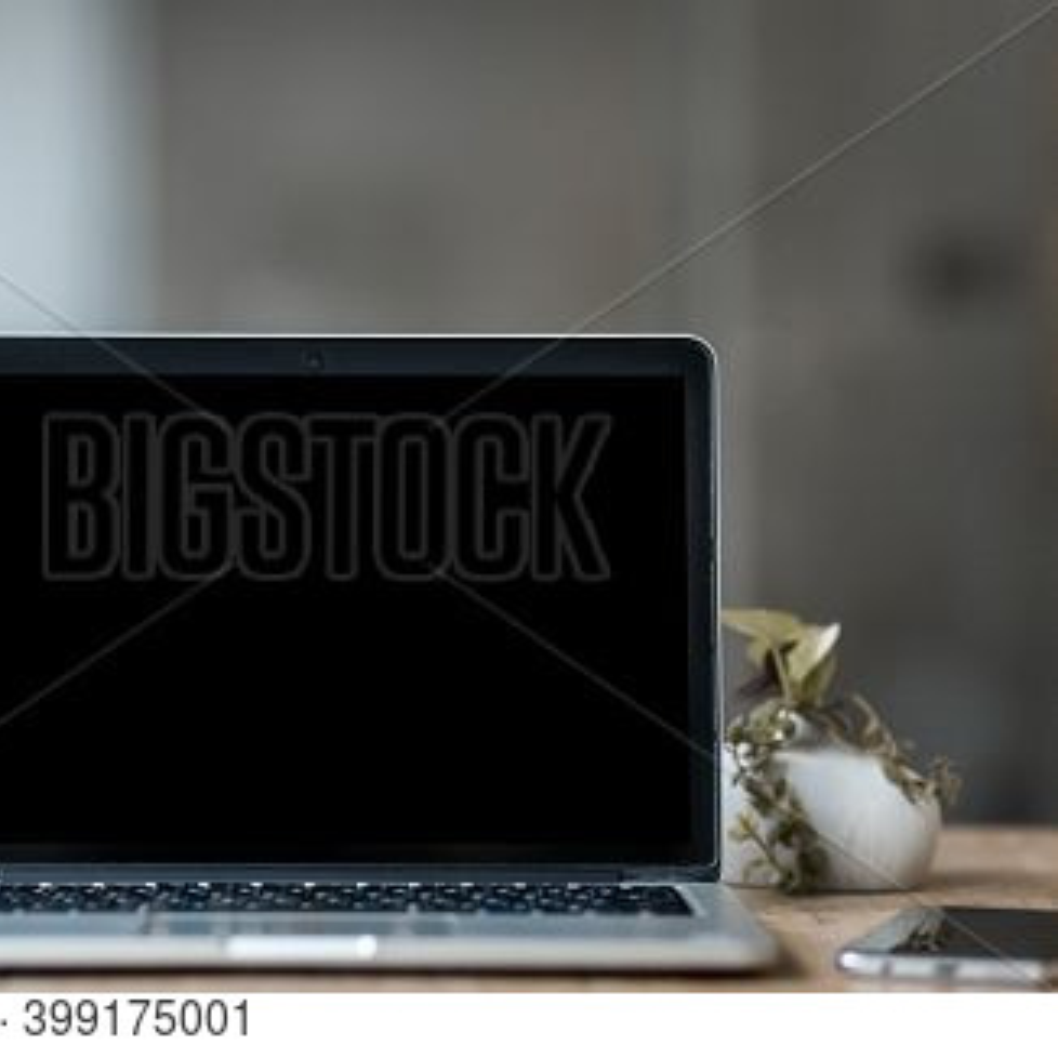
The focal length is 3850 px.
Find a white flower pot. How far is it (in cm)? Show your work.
Pixel: (845, 822)
Edges: (725, 799), (936, 838)
Apparent span = √((936 - 725)² + (838 - 799)²) = 215 px
Physical span ≈ 8.8 cm
Distance = focal length × physical span / apparent span = 3850 × 8.8 / 215 = 157.6 cm
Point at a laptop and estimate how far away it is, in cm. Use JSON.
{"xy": [306, 660], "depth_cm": 148.0}
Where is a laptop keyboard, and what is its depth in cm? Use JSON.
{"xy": [296, 897], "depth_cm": 140.7}
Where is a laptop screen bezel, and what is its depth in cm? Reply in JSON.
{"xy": [303, 361], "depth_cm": 149.7}
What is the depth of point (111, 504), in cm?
149.2
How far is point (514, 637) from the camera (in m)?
1.48
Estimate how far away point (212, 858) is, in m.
1.46
